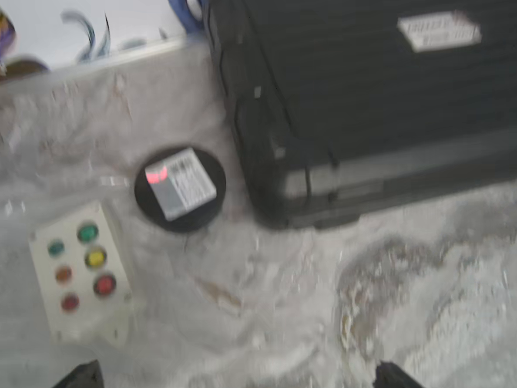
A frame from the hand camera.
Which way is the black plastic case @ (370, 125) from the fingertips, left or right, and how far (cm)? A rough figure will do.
10 to the right
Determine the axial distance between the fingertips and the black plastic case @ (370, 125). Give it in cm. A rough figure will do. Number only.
16
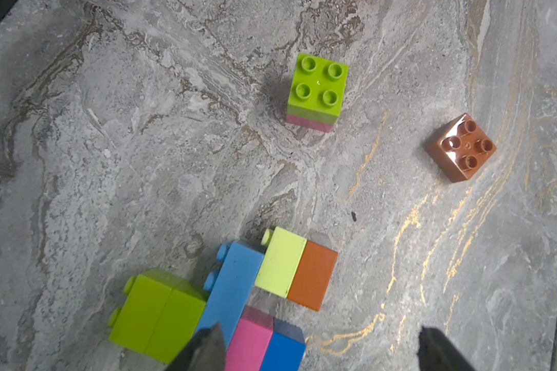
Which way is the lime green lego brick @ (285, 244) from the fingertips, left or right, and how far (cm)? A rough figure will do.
2 to the left
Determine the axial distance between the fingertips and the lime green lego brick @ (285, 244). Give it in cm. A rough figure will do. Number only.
9
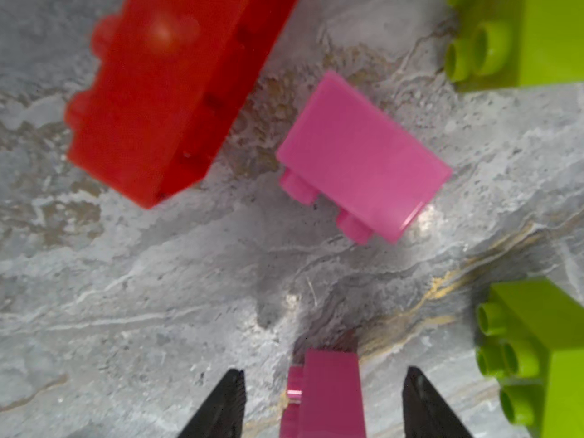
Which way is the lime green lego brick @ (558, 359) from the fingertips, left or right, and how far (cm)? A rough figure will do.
6 to the right
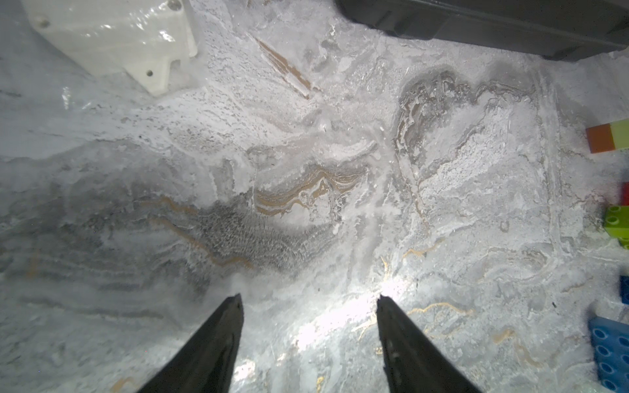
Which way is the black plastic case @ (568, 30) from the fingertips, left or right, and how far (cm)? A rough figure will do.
24 to the right
